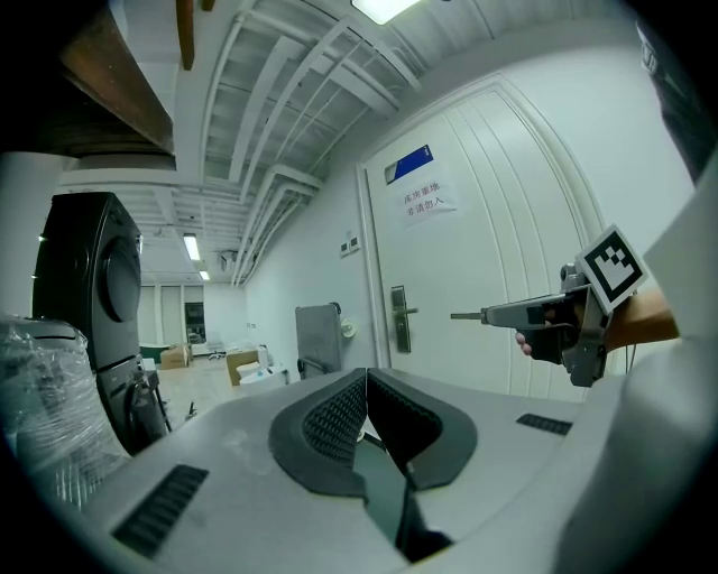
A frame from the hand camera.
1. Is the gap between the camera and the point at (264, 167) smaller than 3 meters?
Yes.
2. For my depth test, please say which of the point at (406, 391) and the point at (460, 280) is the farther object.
The point at (460, 280) is further away.
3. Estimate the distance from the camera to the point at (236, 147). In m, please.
Estimated at 0.861 meters.
